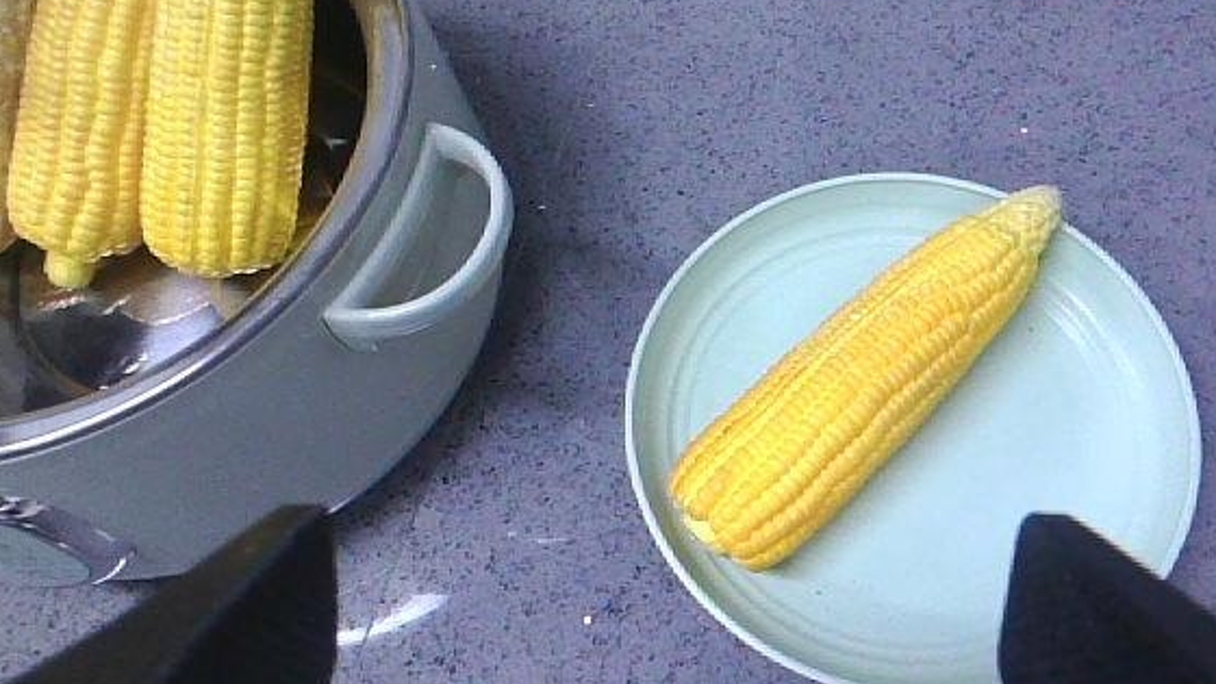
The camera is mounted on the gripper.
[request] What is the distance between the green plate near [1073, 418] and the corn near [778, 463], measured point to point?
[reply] around 4.6 in
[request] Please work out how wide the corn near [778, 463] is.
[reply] around 1.8 in
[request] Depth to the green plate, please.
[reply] around 15.3 in
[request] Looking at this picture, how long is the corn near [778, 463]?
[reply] around 7.0 in
